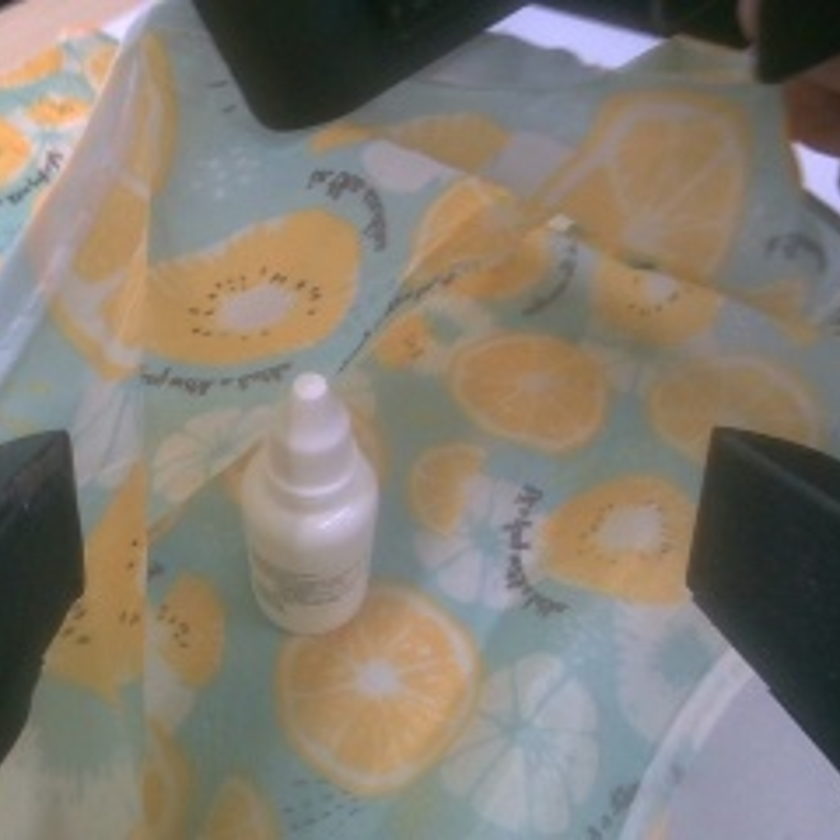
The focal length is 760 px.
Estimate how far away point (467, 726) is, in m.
0.172
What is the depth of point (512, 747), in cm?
16.8
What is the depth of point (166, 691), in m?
0.182
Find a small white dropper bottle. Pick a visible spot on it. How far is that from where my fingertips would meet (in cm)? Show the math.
Where the fingertips would meet: at (377, 471), depth ≈ 11.4 cm
Small white dropper bottle: at (309, 509), depth ≈ 15.7 cm
Ahead = object depth - fingertip depth = 15.7 - 11.4 = 4.3 cm
Right of the fingertips ≈ -1.0 cm
Down from the fingertips ≈ 1.1 cm
Distance = sqrt(ahead^2 + right^2 + down^2) = sqrt(4.3^2 + (-1.0)^2 + 1.1^2) = 4.5 cm
